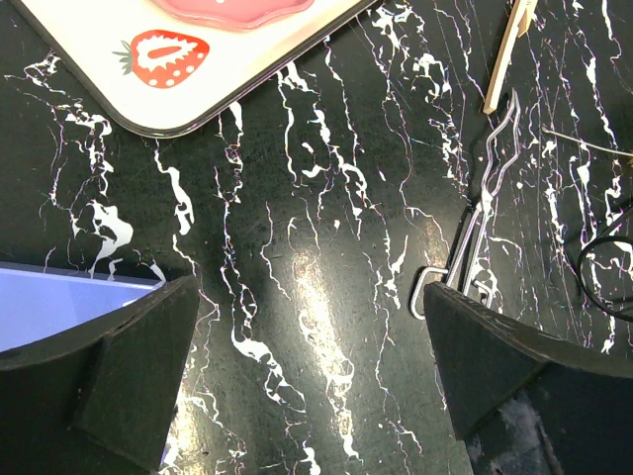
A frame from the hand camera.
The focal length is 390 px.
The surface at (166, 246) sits 11 inches from the camera.
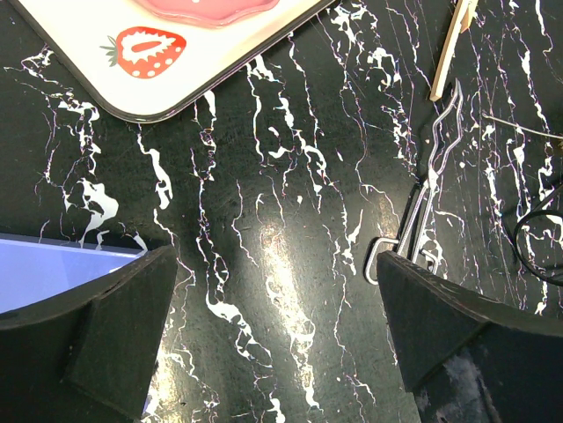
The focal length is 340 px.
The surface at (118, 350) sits 4 inches from the camera.
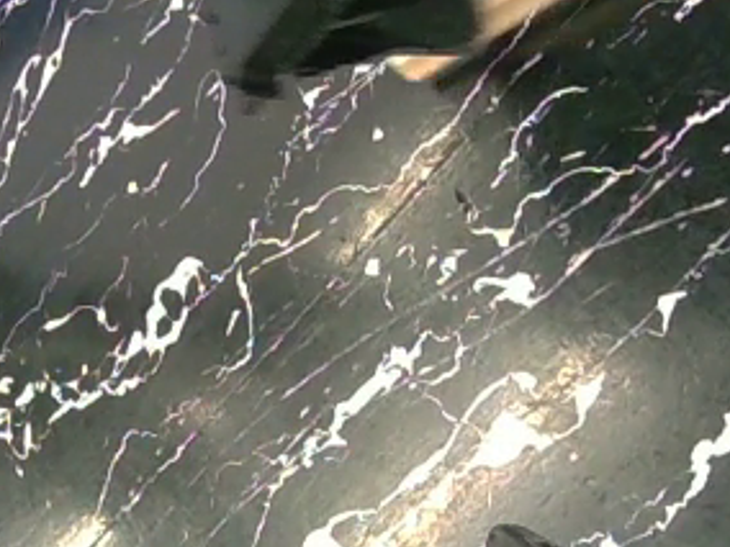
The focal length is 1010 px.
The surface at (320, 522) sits 14 inches from the camera.
